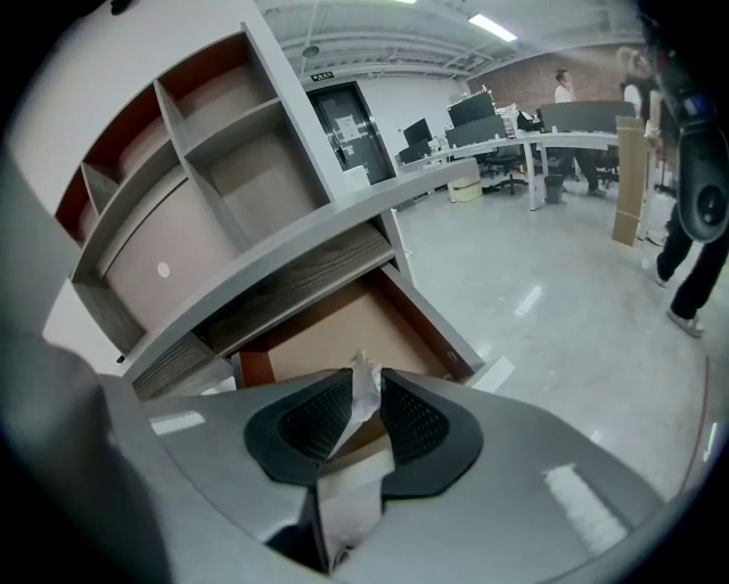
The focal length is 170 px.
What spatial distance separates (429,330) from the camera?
0.474 ft

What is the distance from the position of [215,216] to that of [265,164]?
20.9 centimetres

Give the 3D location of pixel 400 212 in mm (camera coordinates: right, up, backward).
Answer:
(644, 1344, -2949)

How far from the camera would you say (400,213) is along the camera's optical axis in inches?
113.37

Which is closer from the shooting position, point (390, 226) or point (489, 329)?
point (390, 226)

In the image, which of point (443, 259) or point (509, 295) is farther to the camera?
point (443, 259)

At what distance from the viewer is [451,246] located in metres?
1.388

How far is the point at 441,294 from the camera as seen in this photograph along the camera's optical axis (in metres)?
1.014

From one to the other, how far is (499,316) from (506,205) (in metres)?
1.774

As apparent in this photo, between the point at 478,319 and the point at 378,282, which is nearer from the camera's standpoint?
the point at 378,282

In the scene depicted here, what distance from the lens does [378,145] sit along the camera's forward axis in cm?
281.6

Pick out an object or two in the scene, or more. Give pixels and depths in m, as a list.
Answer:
- drawer [325, 332]: 0.204 m

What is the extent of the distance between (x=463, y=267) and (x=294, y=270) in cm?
124.6

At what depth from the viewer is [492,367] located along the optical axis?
8.2cm

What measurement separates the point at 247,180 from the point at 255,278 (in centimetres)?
48.7

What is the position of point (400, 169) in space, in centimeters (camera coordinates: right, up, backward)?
(70.0, 232.2, -298.0)

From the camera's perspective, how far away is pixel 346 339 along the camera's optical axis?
19.6cm

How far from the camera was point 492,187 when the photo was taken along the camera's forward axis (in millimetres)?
2179
